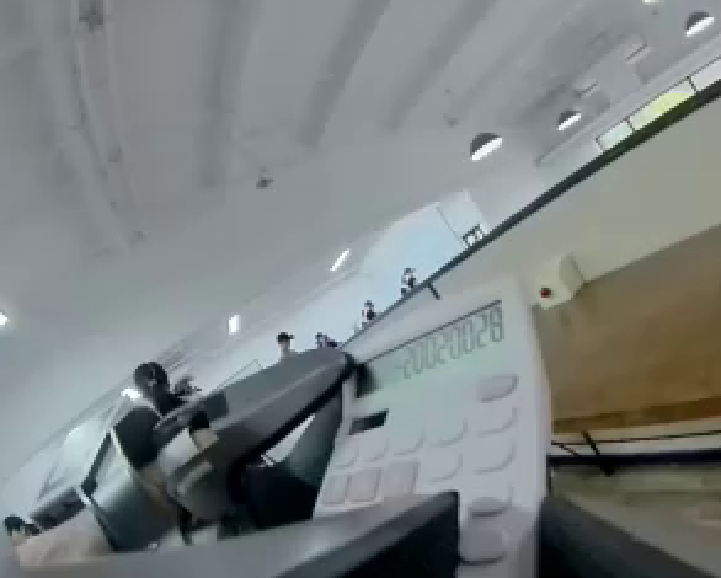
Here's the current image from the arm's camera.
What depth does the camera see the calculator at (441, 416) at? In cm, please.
13.3
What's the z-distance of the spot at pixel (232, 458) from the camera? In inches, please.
6.6
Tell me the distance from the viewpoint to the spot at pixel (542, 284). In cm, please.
92.8
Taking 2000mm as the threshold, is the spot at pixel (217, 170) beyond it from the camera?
yep
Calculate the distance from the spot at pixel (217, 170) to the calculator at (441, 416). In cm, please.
500.0
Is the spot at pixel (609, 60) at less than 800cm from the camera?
yep
